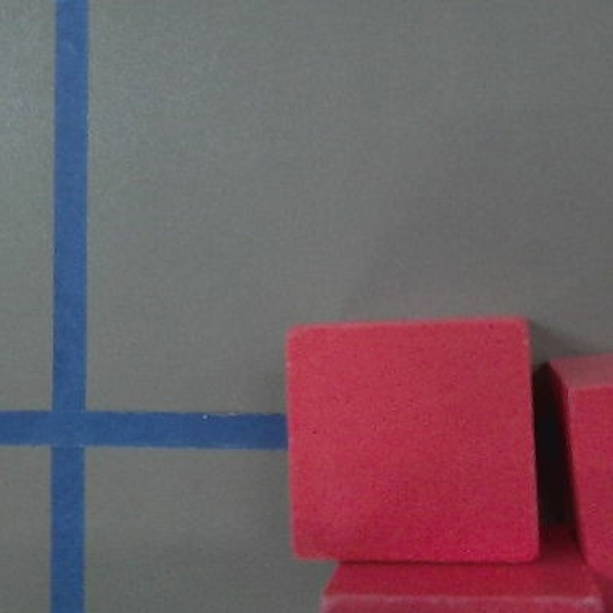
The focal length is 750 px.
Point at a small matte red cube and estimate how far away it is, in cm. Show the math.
Pixel: (543, 602)
Edge pixels: (329, 587), (594, 587)
Size in pixels = 594 - 329 = 265 px
Real size ~ 5.0 cm
Distance = focal length * real size / size in pixels = 750 * 5.0 / 265 = 14.2 cm
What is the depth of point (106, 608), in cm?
21.2
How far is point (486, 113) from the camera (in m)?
0.205
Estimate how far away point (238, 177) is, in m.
0.212
